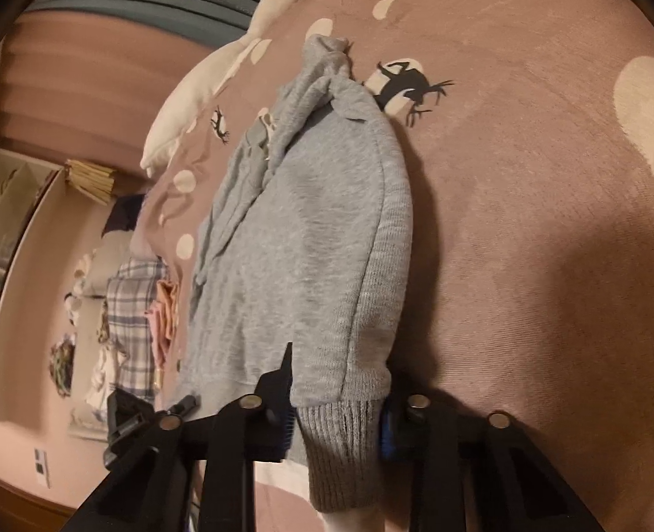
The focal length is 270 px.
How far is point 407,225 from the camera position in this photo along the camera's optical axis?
3.90 inches

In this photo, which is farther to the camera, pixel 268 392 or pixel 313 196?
pixel 313 196

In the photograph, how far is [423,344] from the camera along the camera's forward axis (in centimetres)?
9.2

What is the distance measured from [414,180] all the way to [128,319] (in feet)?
3.827

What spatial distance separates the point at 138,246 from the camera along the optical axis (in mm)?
1007

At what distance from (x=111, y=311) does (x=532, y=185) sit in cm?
130.9

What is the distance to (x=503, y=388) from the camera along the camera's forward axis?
6.3 centimetres

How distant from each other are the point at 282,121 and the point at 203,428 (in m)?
0.262

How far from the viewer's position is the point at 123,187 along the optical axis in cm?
149.5

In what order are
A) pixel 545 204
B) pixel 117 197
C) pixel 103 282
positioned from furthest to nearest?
pixel 117 197 > pixel 103 282 > pixel 545 204

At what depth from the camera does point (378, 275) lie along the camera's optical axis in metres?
0.093

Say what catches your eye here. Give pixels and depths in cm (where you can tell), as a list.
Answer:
- bedspread [532,243]: 6.8 cm
- white inner cuff [355,531]
- white goose plush [209,84]: 61.5 cm

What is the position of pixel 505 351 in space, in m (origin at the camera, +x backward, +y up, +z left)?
(-0.066, -0.025, -0.054)

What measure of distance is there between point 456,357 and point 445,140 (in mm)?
93

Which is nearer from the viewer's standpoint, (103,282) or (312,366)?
(312,366)

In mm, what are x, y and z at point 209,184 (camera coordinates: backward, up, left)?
(-624, 209, 295)

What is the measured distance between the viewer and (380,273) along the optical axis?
0.093 meters

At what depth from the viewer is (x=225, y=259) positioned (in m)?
0.344
